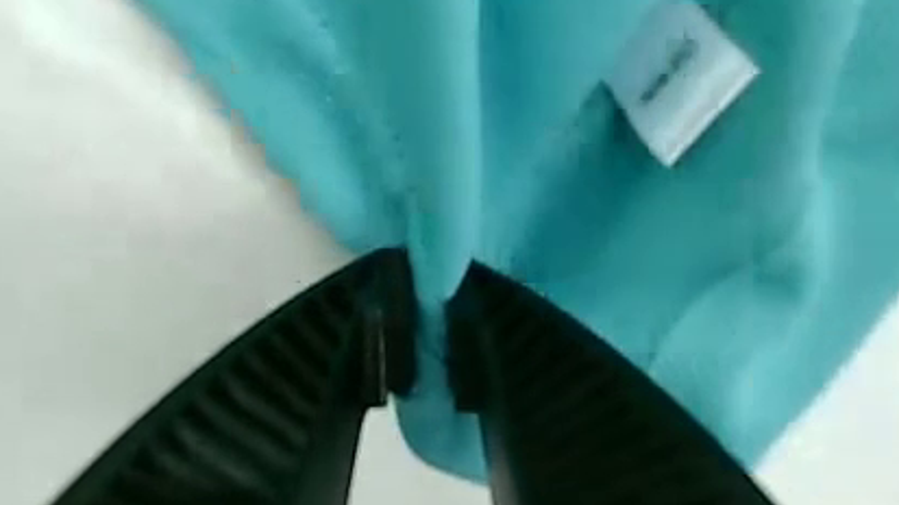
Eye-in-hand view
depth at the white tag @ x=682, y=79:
5 in
